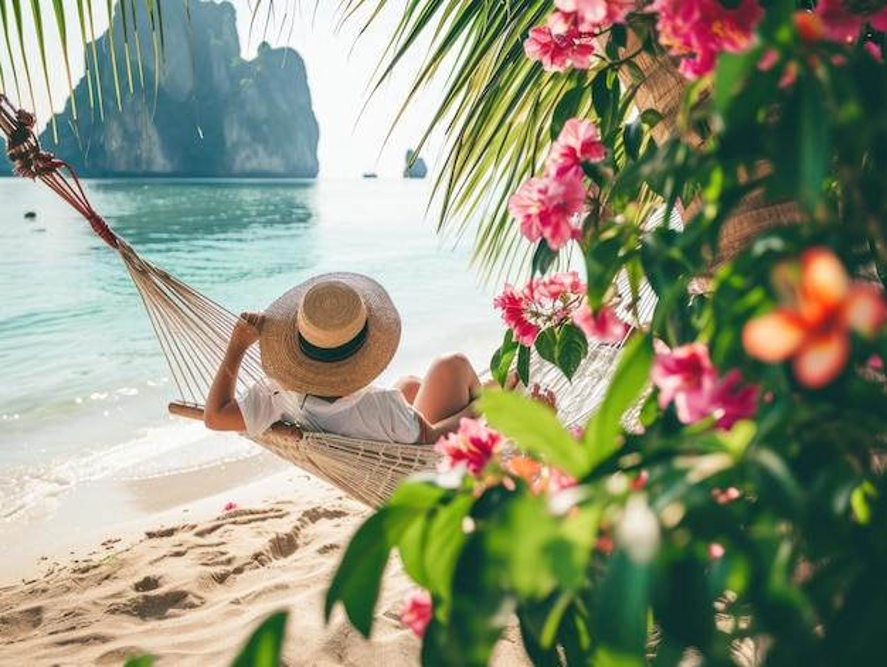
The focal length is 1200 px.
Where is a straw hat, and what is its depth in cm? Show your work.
Position in the image: (329, 334)
Endpoints: (262, 361), (396, 309)
Apparent span = sqrt((396 - 262)^2 + (361 - 309)^2) = 144 px
Physical span: about 38.4 cm
Depth = focal length * physical span / apparent span = 1200 * 38.4 / 144 = 320.0 cm
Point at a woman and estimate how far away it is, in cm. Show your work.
Position in the image: (337, 368)
Endpoints: (227, 354), (490, 383)
Apparent span = sqrt((490 - 227)^2 + (383 - 354)^2) = 265 px
Physical span: about 71.3 cm
Depth = focal length * physical span / apparent span = 1200 * 71.3 / 265 = 322.9 cm
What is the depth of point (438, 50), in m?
2.63
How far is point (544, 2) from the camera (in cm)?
247.3
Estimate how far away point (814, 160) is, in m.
1.54
